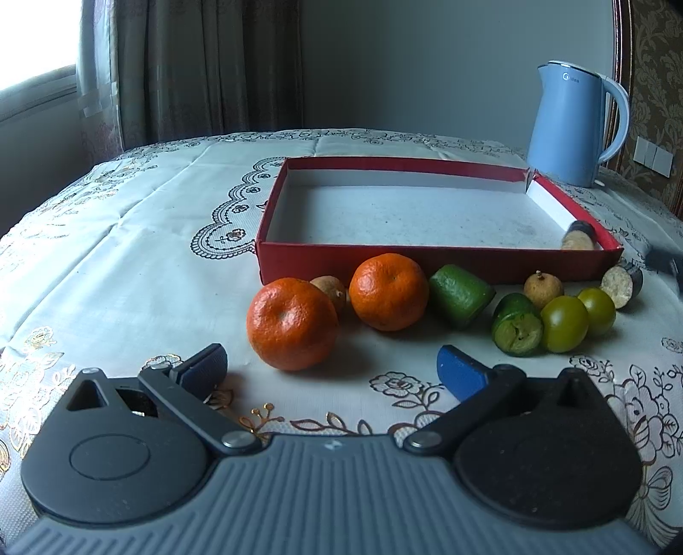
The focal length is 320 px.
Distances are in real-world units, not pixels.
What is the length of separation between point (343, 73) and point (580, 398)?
1.352 metres

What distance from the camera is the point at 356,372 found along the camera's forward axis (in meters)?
0.153

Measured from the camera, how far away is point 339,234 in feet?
0.862

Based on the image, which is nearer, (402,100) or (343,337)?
(343,337)

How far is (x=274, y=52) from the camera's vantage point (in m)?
1.023

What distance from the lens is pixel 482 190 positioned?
35.6 centimetres

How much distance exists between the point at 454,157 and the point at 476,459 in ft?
1.736

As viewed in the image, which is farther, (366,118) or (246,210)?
(366,118)

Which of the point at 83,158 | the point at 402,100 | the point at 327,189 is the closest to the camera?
the point at 327,189

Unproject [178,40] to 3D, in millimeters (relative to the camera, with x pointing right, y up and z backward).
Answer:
(-426, 632, -625)

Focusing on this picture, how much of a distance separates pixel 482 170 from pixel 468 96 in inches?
35.30

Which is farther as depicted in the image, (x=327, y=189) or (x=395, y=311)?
(x=327, y=189)

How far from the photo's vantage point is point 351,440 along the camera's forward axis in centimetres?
6.1

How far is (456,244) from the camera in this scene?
25.6 centimetres

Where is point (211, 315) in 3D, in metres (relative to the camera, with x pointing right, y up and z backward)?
(-0.076, -0.028, -0.187)

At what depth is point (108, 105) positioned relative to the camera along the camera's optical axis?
575 millimetres

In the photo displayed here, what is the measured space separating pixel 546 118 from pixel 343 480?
648mm

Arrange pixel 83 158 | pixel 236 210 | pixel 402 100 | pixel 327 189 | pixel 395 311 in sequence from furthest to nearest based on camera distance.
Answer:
pixel 402 100
pixel 83 158
pixel 327 189
pixel 236 210
pixel 395 311

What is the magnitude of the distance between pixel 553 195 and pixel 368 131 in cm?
42.5

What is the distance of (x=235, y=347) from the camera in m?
0.166

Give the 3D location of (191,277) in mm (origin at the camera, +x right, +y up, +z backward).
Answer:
(-105, -5, -219)

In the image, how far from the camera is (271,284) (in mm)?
155

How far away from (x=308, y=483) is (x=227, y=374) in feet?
0.359
